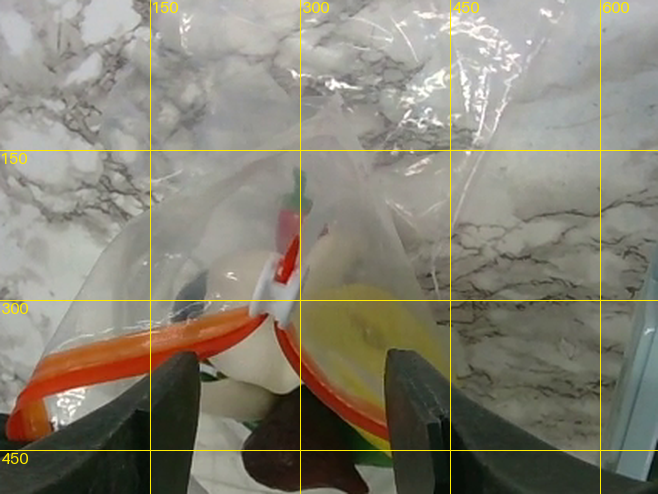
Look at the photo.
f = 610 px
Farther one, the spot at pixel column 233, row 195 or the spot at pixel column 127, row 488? The spot at pixel column 233, row 195
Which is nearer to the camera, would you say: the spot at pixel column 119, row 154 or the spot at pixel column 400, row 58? The spot at pixel column 400, row 58
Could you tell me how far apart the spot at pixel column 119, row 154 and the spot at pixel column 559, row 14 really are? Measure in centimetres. 30.6 cm
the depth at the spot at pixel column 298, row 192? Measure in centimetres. 37.3 cm
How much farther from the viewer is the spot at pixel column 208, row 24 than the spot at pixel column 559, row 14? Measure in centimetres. 9.7 cm
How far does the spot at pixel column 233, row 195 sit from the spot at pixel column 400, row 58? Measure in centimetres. 13.3 cm
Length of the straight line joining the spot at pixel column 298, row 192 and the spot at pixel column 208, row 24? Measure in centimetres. 13.6 cm
